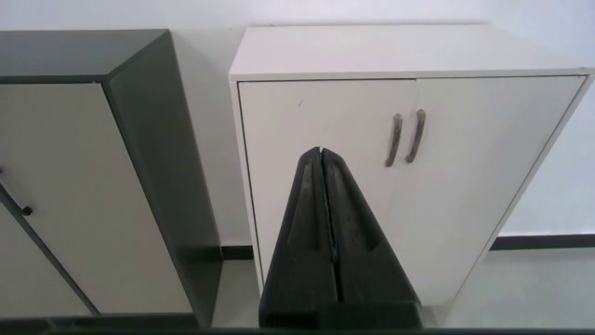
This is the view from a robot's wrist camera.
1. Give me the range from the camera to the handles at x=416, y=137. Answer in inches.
19.8 inches or so.
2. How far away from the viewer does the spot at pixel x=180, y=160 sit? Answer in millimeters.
Depth: 663 millimeters.
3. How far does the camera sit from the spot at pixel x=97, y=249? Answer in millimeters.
It's roughly 595 millimeters from the lens.
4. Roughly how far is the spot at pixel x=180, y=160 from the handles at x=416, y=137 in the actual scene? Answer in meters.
About 0.480 meters apart.
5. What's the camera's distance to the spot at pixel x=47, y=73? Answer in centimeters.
It's about 41.1 centimeters away.
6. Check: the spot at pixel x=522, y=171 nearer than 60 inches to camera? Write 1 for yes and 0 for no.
1
